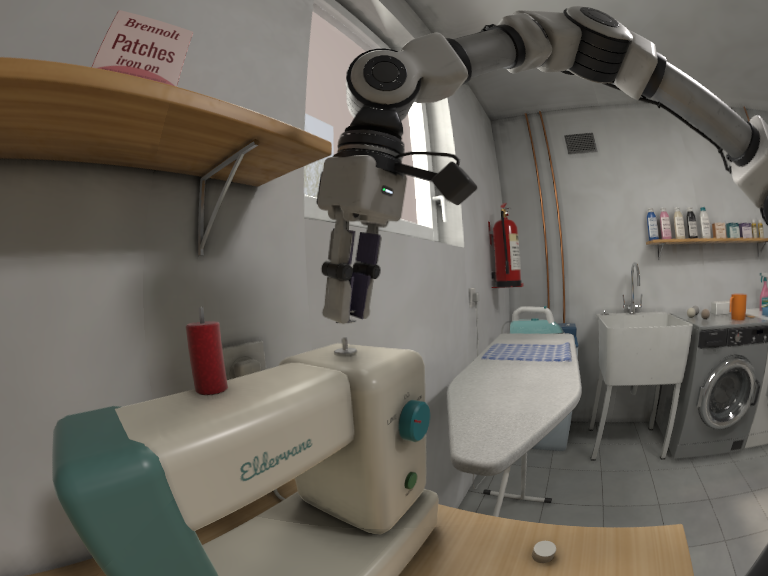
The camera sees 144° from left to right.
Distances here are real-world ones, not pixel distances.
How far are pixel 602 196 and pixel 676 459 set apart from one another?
187.4 cm

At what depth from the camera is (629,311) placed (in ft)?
5.582

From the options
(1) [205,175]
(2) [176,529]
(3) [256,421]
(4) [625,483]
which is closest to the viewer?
(2) [176,529]

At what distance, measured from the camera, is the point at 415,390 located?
288 millimetres

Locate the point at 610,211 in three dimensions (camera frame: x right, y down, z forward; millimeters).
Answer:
(1628, -550, 1738)

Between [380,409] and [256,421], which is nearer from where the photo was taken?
[256,421]

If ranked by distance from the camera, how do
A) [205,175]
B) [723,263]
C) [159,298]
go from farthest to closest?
[723,263], [205,175], [159,298]

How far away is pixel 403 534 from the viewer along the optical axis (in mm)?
244

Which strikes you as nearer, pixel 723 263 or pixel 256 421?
pixel 256 421

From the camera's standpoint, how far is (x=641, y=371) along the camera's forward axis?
4.053ft

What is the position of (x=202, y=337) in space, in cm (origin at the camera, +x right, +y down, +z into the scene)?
(-12.3, 3.3, 18.1)

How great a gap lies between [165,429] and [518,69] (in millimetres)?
466

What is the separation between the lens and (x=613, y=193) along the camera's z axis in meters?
1.710

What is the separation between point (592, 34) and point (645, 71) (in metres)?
0.082

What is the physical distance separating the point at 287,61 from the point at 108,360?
0.586 metres

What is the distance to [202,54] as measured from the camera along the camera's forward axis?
1.044ft

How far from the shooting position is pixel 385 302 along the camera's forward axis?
0.739 meters

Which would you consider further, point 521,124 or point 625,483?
point 521,124

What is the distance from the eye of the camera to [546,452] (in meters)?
1.616

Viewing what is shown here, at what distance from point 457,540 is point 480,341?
1253 mm

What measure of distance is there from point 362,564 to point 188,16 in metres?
0.750

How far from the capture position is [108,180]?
24.1 cm

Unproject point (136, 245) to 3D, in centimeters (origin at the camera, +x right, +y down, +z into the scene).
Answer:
(-29.5, -5.1, 28.0)
